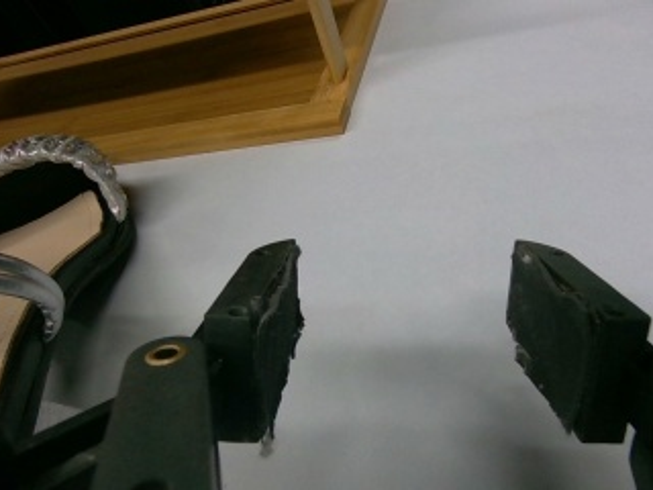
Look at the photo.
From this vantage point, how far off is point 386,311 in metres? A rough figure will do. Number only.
0.15

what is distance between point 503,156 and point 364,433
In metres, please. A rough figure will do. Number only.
0.12

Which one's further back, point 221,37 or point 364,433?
point 221,37

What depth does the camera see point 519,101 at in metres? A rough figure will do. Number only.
0.20

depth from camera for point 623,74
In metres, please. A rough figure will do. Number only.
0.19

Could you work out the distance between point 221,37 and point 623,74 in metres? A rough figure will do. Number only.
0.29

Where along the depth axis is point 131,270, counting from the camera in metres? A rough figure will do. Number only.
0.20

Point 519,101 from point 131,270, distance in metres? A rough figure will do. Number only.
0.19

